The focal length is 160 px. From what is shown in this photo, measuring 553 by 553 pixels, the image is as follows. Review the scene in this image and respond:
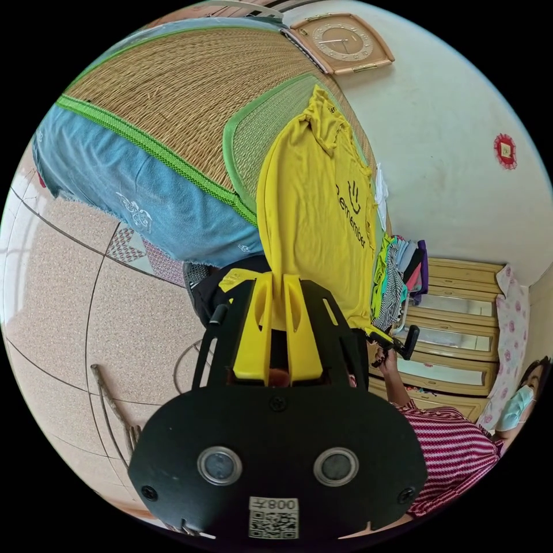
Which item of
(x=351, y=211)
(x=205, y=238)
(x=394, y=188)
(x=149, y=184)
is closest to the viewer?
(x=149, y=184)

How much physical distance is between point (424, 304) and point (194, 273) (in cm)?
258.2

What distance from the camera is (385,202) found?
1.20m

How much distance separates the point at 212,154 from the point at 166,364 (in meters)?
1.02

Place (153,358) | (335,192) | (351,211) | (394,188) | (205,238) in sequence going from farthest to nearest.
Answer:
(394,188), (153,358), (351,211), (335,192), (205,238)

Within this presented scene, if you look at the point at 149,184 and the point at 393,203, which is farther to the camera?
the point at 393,203

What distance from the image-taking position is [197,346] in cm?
86.2

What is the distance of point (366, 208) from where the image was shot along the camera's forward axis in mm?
717

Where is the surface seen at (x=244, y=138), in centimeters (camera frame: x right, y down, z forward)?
(-5.7, -23.3, 20.0)

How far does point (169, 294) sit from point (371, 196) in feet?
4.23

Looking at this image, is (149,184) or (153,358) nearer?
(149,184)

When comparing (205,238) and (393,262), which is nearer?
(205,238)

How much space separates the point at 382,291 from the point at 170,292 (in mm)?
1399

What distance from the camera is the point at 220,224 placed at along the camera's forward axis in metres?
0.23

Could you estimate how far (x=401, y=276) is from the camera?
1.45 meters

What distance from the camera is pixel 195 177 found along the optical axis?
0.16 meters

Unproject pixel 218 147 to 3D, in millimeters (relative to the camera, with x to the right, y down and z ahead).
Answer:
(-88, -192, 175)

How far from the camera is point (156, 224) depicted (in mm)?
259

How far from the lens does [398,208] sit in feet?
4.46

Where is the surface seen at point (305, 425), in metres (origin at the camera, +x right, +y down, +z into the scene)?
(0.009, 0.048, 0.040)

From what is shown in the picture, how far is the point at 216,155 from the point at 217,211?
8.2 centimetres

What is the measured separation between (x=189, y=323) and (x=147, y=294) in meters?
0.29

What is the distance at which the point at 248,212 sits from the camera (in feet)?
0.74
